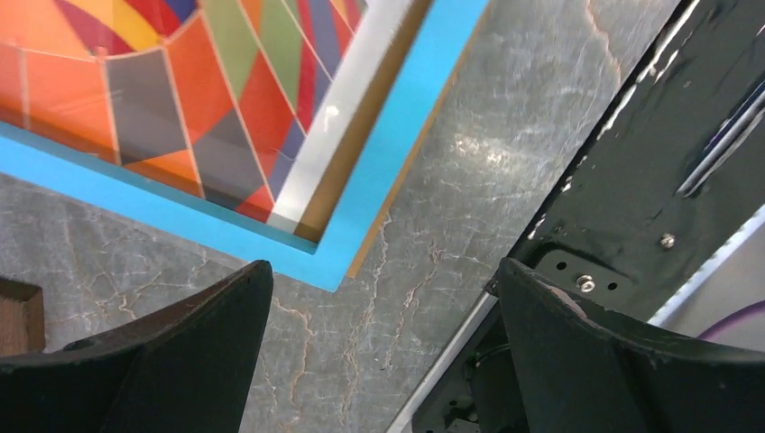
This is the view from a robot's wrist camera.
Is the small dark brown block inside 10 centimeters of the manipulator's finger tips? No.
